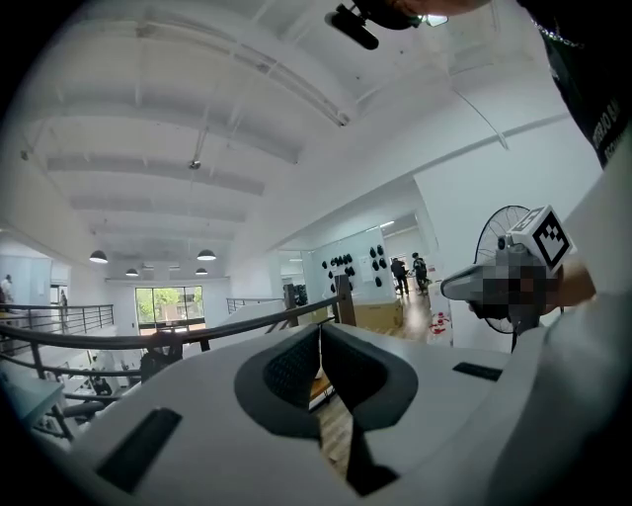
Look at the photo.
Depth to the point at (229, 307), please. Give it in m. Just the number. 5.64
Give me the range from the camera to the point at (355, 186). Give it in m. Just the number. 1.77
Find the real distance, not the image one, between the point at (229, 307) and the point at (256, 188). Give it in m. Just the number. 5.06
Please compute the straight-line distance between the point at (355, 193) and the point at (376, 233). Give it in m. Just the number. 2.09
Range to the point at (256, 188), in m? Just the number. 3.50
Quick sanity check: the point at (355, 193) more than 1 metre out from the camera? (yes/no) Yes.
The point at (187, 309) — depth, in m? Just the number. 4.51
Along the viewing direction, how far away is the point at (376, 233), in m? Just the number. 3.57
